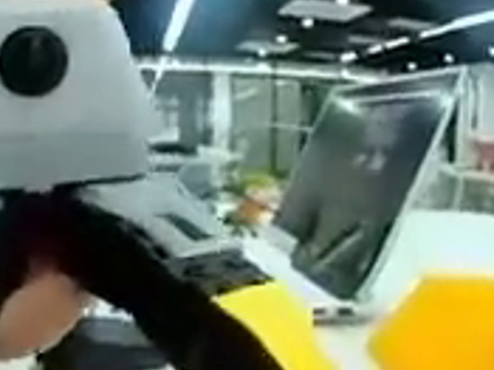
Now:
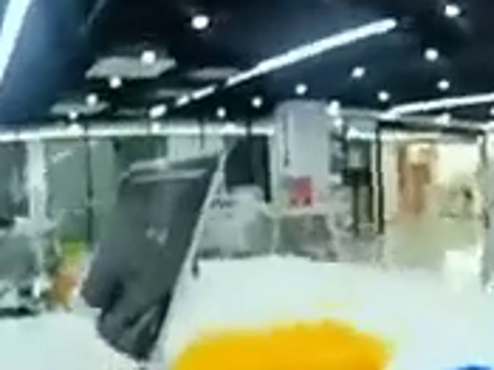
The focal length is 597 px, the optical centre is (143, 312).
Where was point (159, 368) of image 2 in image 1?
[368, 309]
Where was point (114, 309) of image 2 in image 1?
[311, 239]
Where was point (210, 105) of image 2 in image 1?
[401, 57]
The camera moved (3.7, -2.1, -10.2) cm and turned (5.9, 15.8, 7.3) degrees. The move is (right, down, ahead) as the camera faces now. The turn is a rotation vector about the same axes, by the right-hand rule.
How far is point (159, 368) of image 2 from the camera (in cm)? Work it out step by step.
In image 1: (368, 309)
Lens distortion: too large to triangulate
Depth ~ 68.0 cm
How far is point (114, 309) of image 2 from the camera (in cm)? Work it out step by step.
In image 1: (311, 239)
Lens distortion: too large to triangulate
Depth ~ 79.0 cm
